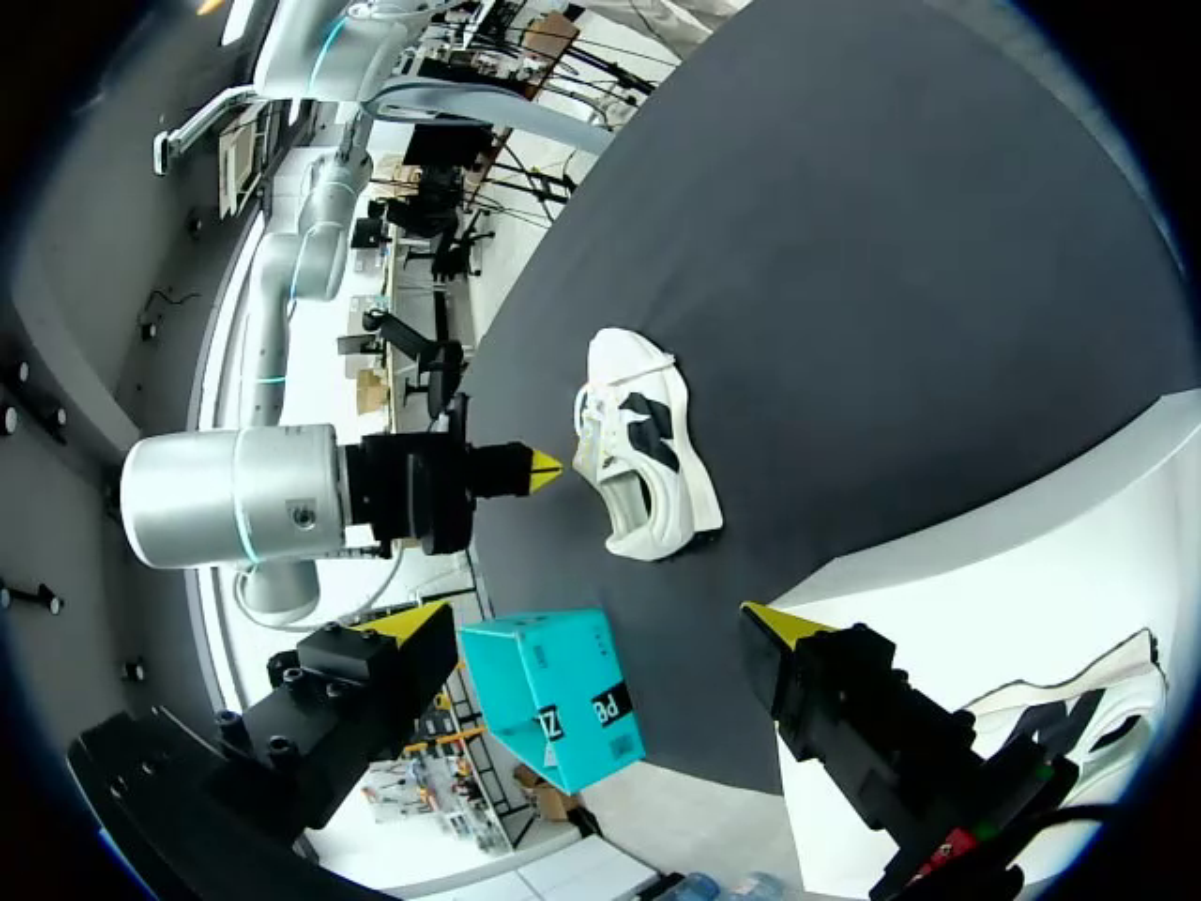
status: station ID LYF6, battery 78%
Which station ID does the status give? The station ID is LYF6.
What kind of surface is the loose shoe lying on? A dark grey tabletop
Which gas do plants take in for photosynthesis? Carbon dioxide
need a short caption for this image Robot grippers around a white sneaker
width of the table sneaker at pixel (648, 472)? 13.2 cm.
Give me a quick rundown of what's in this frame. A wide fisheye view shows a white and black shoe lying on a dark grey surface, with a teal box near it and a similar shoe in a white box at lower right. Black gripper fingers with yellow tips reach in from the bottom, and a silver robot arm with its own gripper comes in from the left. Behind it is a cluttered lab with desks, chairs and shelving.
